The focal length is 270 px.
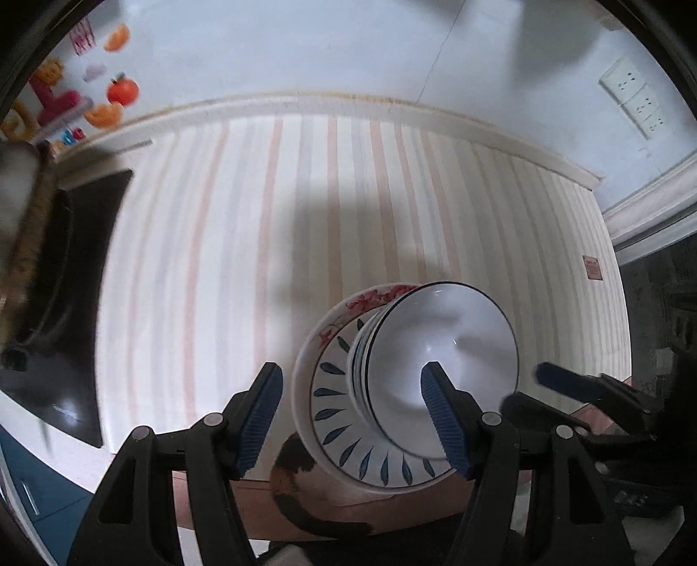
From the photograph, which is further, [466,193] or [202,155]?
[466,193]

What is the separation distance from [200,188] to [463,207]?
1.124 feet

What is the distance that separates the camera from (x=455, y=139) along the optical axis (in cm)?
36.0

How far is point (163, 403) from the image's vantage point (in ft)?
0.71

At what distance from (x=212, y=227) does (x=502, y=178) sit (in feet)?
1.41

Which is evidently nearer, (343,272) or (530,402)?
(530,402)

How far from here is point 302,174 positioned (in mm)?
299

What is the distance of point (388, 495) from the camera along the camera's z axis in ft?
0.75

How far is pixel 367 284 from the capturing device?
280 millimetres

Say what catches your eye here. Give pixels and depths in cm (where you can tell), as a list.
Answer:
- white bowl (453, 348): 18.4 cm
- black cooktop (82, 261)

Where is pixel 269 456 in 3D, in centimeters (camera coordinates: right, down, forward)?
(-8.0, 16.1, 22.3)

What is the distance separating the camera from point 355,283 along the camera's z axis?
0.912 ft

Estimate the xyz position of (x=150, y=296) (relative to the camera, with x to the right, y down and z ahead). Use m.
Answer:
(-0.224, 0.002, 0.239)

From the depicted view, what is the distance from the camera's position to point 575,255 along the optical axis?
355mm

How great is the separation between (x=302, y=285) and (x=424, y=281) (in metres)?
0.13

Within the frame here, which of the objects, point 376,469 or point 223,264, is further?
point 223,264

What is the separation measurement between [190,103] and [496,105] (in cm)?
46.0

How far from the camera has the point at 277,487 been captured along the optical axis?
0.705 ft
